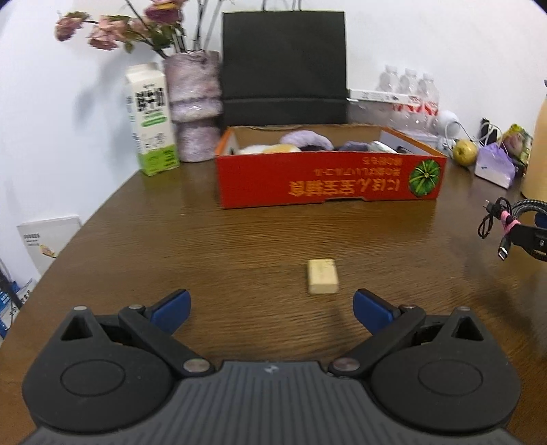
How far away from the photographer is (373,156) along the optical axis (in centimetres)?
29.5

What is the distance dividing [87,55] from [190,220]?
63.0 cm

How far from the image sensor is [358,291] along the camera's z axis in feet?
0.436

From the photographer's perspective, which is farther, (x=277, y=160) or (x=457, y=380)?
(x=277, y=160)

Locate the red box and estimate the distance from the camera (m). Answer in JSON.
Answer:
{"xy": [327, 181], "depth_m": 0.312}

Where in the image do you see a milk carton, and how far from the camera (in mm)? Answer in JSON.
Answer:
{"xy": [151, 120], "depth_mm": 427}

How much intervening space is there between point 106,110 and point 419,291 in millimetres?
770

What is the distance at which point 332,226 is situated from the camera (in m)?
0.283

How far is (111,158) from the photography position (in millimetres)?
605

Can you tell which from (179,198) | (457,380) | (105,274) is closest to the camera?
(457,380)

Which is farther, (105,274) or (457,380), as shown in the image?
(105,274)

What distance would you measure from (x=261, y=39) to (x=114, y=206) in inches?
16.37

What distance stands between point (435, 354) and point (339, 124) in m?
0.508

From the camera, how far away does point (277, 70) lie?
439 millimetres

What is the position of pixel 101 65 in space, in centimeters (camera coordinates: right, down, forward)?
(-45.8, -43.5, 46.2)

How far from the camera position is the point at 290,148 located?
1.182ft

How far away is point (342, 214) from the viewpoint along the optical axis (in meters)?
0.304

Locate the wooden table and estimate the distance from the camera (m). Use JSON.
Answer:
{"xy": [205, 246], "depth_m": 0.259}

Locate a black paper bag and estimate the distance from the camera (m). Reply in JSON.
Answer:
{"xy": [283, 68], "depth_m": 0.437}

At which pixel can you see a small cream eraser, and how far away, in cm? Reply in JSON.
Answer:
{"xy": [322, 276], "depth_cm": 19.7}

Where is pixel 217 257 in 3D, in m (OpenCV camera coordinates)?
(-0.053, 0.029, 0.242)

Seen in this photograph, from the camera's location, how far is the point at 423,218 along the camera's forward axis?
292 millimetres
